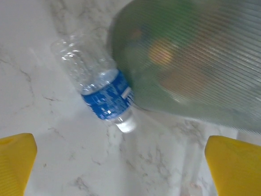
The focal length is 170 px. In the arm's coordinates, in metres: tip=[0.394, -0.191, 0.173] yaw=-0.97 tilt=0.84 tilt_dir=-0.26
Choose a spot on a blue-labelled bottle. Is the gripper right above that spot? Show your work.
Blue-labelled bottle: at (103, 91)
Spot straight below the gripper: (38, 110)
Gap right in the picture: about 0.062 m
Gap up in the picture: about 0.025 m
Picture right, in the arm's axes = (cos(yaw), sin(yaw)) = (cos(-0.97), sin(-0.97)) = (0.565, -0.825)
Picture up, in the arm's axes = (-sin(yaw), cos(yaw)) = (0.825, 0.565)
Move = gap right * picture right + gap up * picture up = 0.062 * (0.565, -0.825) + 0.025 * (0.825, 0.565) = (0.056, -0.037) m
Target = tip + move = (0.394, -0.191) + (0.056, -0.037) = (0.450, -0.228) m
Length of the move = sqrt(0.056^2 + (-0.037)^2) = 0.067 m
Lined up (within 0.02 m)? 0.067 >= 0.02, so no
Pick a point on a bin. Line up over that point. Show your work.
Bin: at (190, 58)
Spot straight below the gripper: (38, 110)
Gap right in the picture: about 0.105 m
Gap up in the picture: about 0.061 m
Picture right, in the arm's axes = (cos(yaw), sin(yaw)) = (cos(-0.97), sin(-0.97)) = (0.565, -0.825)
Picture up, in the arm's axes = (-sin(yaw), cos(yaw)) = (0.825, 0.565)
Move = gap right * picture right + gap up * picture up = 0.105 * (0.565, -0.825) + 0.061 * (0.825, 0.565) = (0.110, -0.052) m
Target = tip + move = (0.394, -0.191) + (0.110, -0.052) = (0.504, -0.243) m
Length of the move = sqrt(0.110^2 + (-0.052)^2) = 0.122 m
Lined up already (within 0.02 m)? 0.122 >= 0.02, so no
